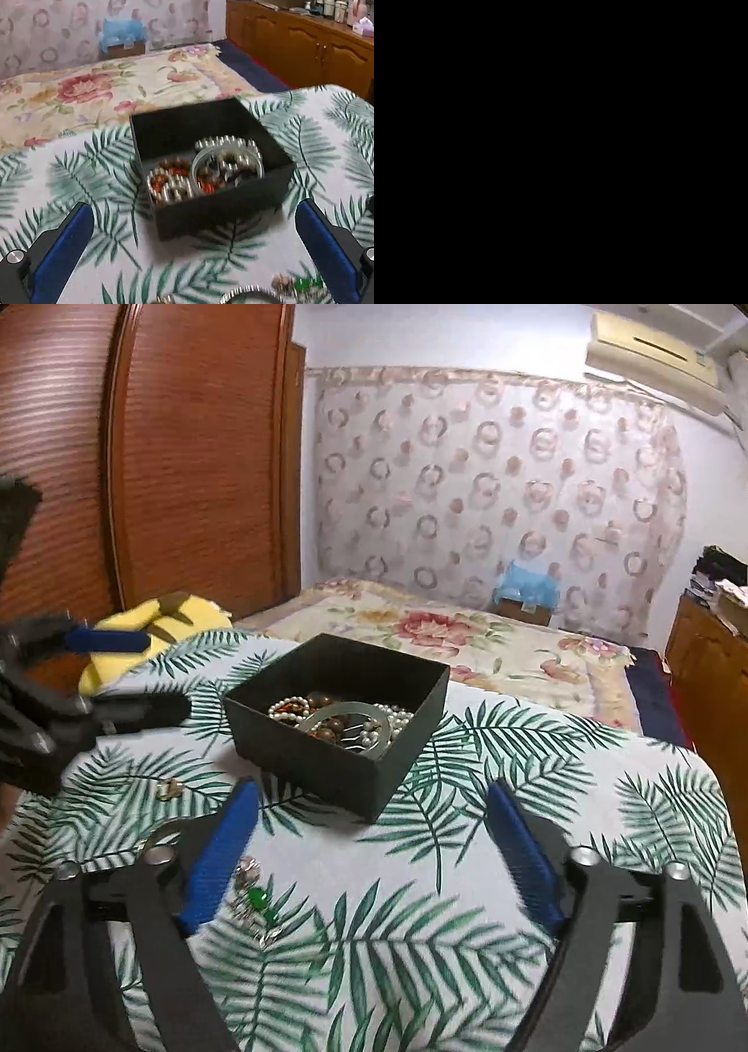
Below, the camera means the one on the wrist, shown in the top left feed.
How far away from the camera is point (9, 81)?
1079mm

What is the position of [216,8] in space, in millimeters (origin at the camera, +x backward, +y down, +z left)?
(-2039, -1321, -264)

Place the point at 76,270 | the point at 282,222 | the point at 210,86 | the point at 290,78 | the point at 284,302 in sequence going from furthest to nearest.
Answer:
1. the point at 290,78
2. the point at 210,86
3. the point at 282,222
4. the point at 76,270
5. the point at 284,302

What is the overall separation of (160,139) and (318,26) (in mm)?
1484

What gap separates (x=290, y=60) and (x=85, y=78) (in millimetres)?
1340

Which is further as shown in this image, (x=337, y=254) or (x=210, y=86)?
(x=210, y=86)

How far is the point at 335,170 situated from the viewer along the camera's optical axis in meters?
0.28

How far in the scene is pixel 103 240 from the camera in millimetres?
215

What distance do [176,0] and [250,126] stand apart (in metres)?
2.02

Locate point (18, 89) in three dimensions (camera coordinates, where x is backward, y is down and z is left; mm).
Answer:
(-1031, -297, 853)

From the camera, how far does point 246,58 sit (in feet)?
4.26

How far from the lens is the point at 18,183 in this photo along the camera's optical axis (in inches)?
10.31

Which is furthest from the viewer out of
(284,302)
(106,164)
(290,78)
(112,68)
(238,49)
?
(290,78)

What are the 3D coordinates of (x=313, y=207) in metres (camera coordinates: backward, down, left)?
(-0.099, 0.025, -0.055)

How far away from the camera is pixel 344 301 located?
0.06 m

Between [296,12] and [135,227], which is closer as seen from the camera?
[135,227]

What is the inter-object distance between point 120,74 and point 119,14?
99.4 centimetres

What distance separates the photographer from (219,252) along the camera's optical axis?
8.16 inches

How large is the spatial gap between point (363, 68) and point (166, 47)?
1598mm

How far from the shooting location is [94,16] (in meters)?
1.71

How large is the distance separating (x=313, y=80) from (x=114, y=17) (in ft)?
5.24

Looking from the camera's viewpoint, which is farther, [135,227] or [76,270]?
[135,227]

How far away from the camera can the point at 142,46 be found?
182.0 centimetres
